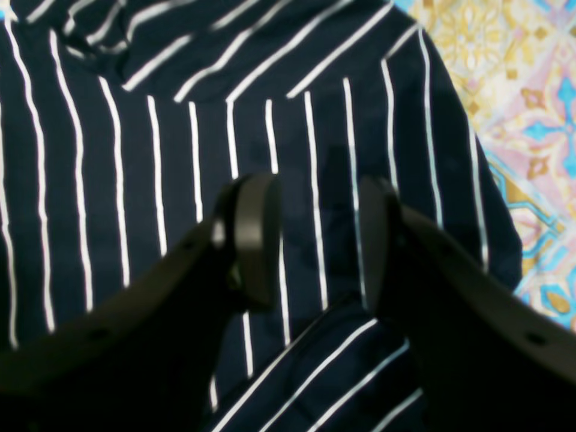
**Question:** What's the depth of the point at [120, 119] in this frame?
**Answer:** The distance between the lens and the point at [120, 119] is 23.2 cm.

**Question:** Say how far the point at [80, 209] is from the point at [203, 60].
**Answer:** The estimated distance from the point at [203, 60] to the point at [80, 209] is 13.1 cm.

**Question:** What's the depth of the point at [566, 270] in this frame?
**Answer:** From the lens, the point at [566, 270] is about 20.4 cm away.

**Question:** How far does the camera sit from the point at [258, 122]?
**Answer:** Along the camera's viewing axis, the point at [258, 122] is 22.3 cm out.

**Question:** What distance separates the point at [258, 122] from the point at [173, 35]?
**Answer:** The point at [258, 122] and the point at [173, 35] are 8.2 cm apart.

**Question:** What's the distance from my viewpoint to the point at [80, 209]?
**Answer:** Along the camera's viewing axis, the point at [80, 209] is 23.3 cm out.

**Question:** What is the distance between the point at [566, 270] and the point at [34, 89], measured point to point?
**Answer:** distance from the point at [566, 270] to the point at [34, 89] is roughly 38.1 cm

